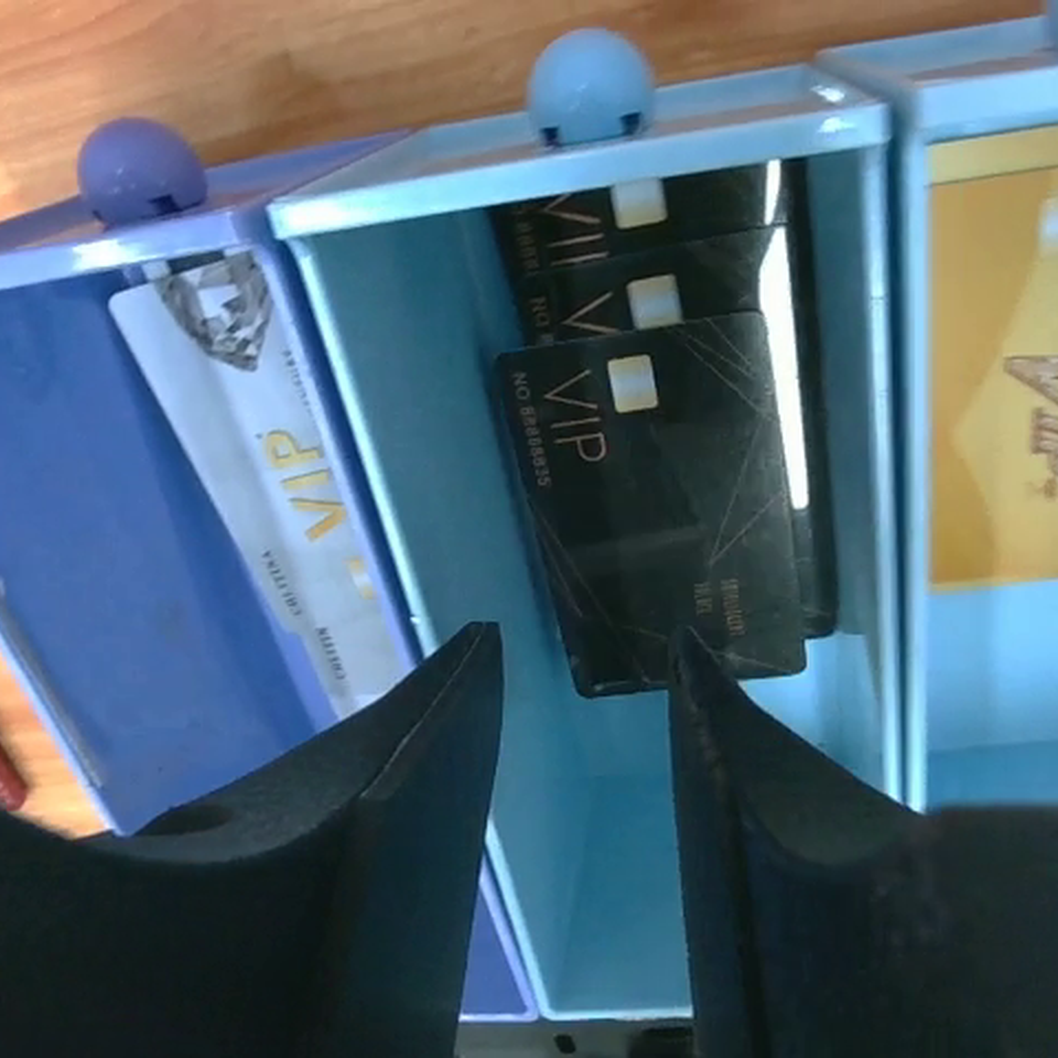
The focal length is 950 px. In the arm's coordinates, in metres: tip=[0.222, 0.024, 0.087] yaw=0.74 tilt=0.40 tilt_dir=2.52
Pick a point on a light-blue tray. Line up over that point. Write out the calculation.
Light-blue tray: pixel (417, 195)
Spot straight below the gripper: (606, 514)
Gap right in the picture ≈ -0.017 m
Gap up in the picture ≈ 0.069 m
Picture right, in the arm's axes = (cos(yaw), sin(yaw)) = (cos(0.74), sin(0.74)) = (0.738, 0.674)
Picture up, in the arm's axes = (-sin(yaw), cos(yaw)) = (-0.674, 0.738)
Move = gap right * picture right + gap up * picture up = -0.017 * (0.738, 0.674) + 0.069 * (-0.674, 0.738) = (-0.059, 0.039) m
Goal = tip + move = (0.222, 0.024) + (-0.059, 0.039) = (0.163, 0.063) m
Length of the move = sqrt((-0.059)^2 + 0.039^2) = 0.071 m
Already lined up (within 0.02 m)? 0.071 >= 0.02, so no
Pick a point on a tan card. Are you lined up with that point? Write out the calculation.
Tan card: pixel (1039, 353)
Spot straight below the gripper: (606, 514)
Gap right in the picture ≈ 0.084 m
Gap up in the picture ≈ 0.030 m
Picture right, in the arm's axes = (cos(yaw), sin(yaw)) = (cos(0.74), sin(0.74)) = (0.738, 0.674)
Picture up, in the arm's axes = (-sin(yaw), cos(yaw)) = (-0.674, 0.738)
Move = gap right * picture right + gap up * picture up = 0.084 * (0.738, 0.674) + 0.030 * (-0.674, 0.738) = (0.042, 0.079) m
Goal = tip + move = (0.222, 0.024) + (0.042, 0.079) = (0.264, 0.103) m
Length of the move = sqrt(0.042^2 + 0.079^2) = 0.089 m
Lined up (within 0.02 m)? 0.089 >= 0.02, so no
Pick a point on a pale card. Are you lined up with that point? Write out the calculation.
Pale card: pixel (267, 497)
Spot straight below the gripper: (606, 514)
Gap right in the picture ≈ -0.077 m
Gap up in the picture ≈ -0.006 m
Picture right, in the arm's axes = (cos(yaw), sin(yaw)) = (cos(0.74), sin(0.74)) = (0.738, 0.674)
Picture up, in the arm's axes = (-sin(yaw), cos(yaw)) = (-0.674, 0.738)
Move = gap right * picture right + gap up * picture up = -0.077 * (0.738, 0.674) + (-0.006) * (-0.674, 0.738) = (-0.053, -0.056) m
Goal = tip + move = (0.222, 0.024) + (-0.053, -0.056) = (0.169, -0.032) m
Length of the move = sqrt((-0.053)^2 + (-0.056)^2) = 0.077 m
Lined up (within 0.02 m)? 0.077 >= 0.02, so no
